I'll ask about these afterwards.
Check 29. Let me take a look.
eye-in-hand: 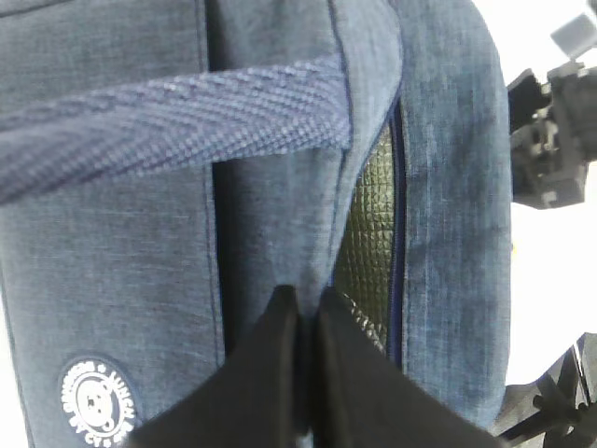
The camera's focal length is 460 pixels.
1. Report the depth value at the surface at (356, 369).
About 8.0cm
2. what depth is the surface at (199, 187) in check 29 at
About 12.1cm
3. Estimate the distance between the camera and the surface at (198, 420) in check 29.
About 6.1cm
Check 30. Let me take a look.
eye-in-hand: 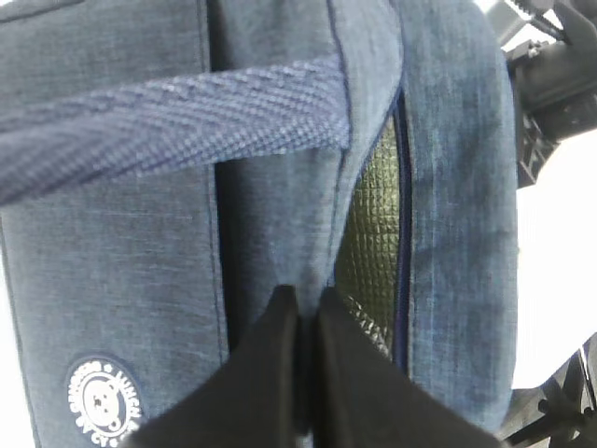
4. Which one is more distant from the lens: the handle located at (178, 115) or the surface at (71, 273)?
The surface at (71, 273)
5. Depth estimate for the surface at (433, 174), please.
About 13.8cm
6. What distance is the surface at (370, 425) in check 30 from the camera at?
About 6.4cm
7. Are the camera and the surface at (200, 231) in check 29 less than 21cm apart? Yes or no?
Yes
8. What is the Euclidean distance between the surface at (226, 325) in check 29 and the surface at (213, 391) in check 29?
About 6.1cm
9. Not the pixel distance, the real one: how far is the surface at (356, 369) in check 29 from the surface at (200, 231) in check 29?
About 6.1cm
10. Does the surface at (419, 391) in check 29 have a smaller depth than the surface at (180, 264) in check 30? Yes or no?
Yes
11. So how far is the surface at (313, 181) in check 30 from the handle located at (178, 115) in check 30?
About 3.6cm
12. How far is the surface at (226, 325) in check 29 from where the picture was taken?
About 13.0cm
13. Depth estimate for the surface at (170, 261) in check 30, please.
About 13.2cm
